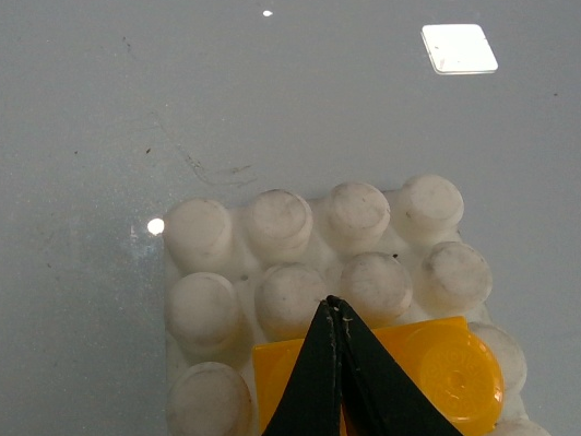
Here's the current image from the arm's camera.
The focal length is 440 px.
depth of the yellow block at pixel [458, 372]
[A] 97 millimeters
[B] 22 millimeters
[C] 46 millimeters
[D] 11 millimeters
[A] 97 millimeters
Tell me whether the hand should shift up or down, as the wrist camera sees it, to point at the yellow block at pixel [458, 372].
[A] down
[B] up
[A] down
